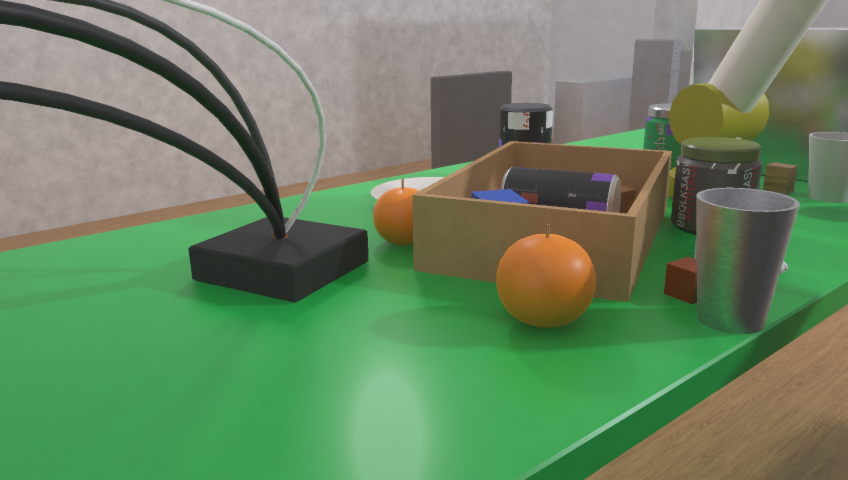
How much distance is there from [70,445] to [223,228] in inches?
16.73

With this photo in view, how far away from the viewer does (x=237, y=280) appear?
60.8cm

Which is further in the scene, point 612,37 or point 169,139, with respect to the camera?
point 612,37

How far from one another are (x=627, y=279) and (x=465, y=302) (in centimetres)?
13.7

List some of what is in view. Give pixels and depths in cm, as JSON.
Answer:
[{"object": "cup", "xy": [828, 167], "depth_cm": 84.8}]

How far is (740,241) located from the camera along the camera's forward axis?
1.599 ft

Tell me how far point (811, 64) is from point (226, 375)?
84.2cm

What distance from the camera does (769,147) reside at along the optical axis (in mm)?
981

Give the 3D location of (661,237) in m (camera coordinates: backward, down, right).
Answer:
(-0.739, -0.003, 0.258)

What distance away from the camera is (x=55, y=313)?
571mm

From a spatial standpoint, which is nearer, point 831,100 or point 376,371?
point 376,371

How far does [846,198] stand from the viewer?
857 millimetres

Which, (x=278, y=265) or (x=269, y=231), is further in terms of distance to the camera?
(x=269, y=231)

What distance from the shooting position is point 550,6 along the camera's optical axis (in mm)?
4626

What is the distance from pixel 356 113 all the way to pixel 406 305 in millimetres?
3338

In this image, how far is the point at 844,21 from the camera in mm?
3334

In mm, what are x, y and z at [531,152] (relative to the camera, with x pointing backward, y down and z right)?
(-875, -112, 138)

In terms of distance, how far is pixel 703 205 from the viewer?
503 millimetres
